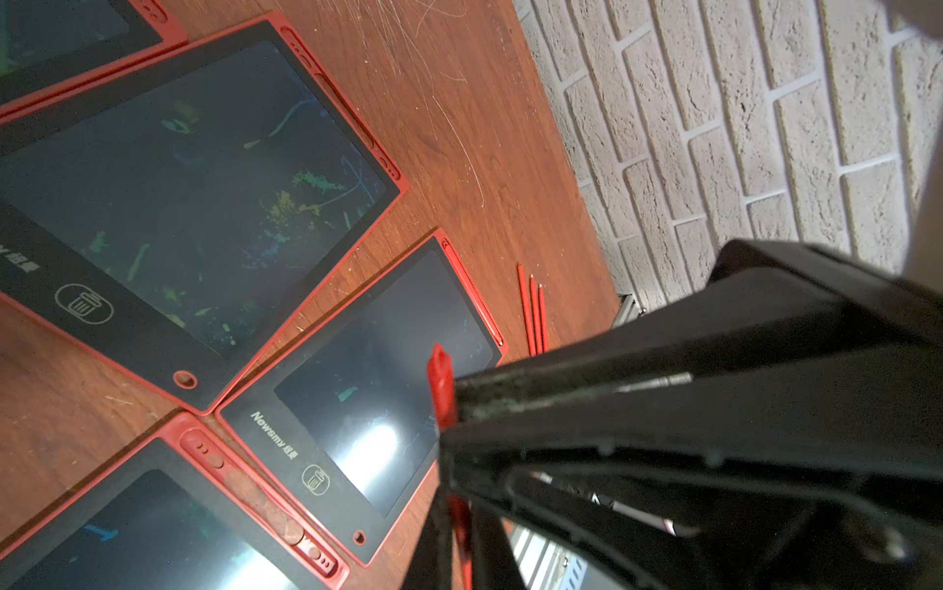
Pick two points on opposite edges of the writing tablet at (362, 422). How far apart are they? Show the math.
Actual size ≈ 21.7 cm
Edges: (285, 493), (487, 310)
Size in pixels = sqrt((487 - 285)^2 + (493 - 310)^2) = 273 px
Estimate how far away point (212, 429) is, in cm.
18.2
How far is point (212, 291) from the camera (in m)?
0.190
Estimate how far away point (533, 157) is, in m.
0.456
